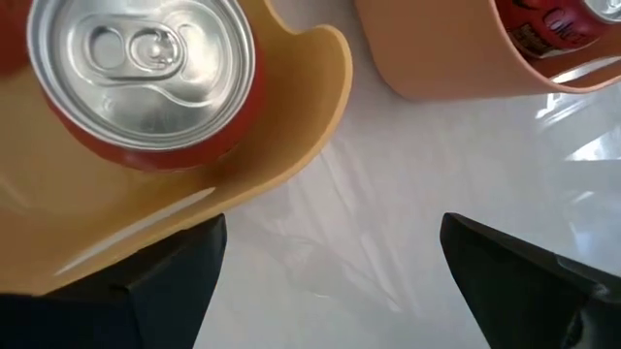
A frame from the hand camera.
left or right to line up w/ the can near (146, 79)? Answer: left
